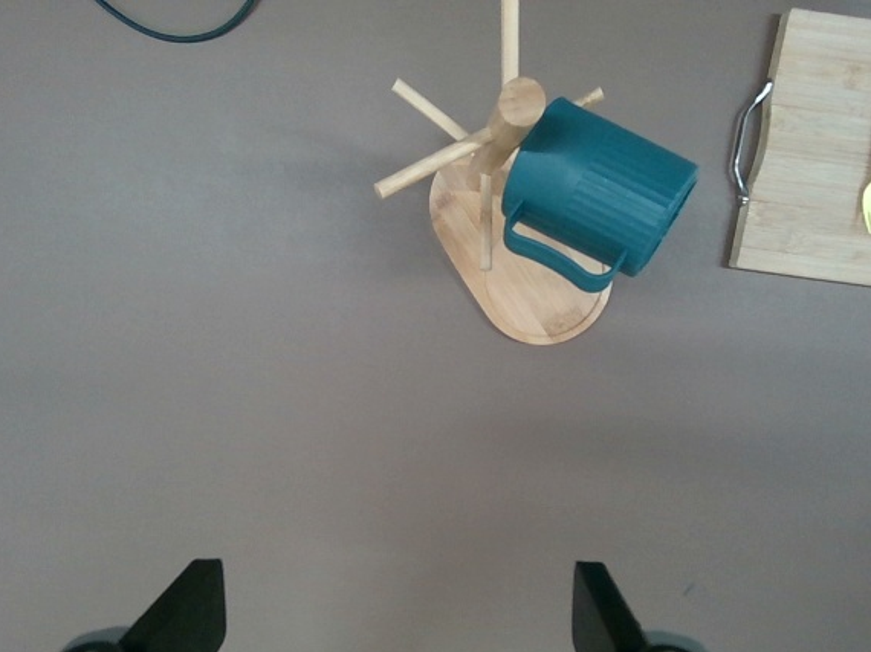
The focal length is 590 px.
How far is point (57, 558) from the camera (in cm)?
64.6
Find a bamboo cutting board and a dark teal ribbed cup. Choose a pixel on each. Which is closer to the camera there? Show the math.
Bamboo cutting board: pixel (799, 228), depth ≈ 58.1 cm
Dark teal ribbed cup: pixel (605, 191), depth ≈ 33.8 cm
Comparison: 33.8 < 58.1
Closer to the camera: dark teal ribbed cup
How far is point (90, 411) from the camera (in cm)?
61.7
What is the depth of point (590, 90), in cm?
56.9
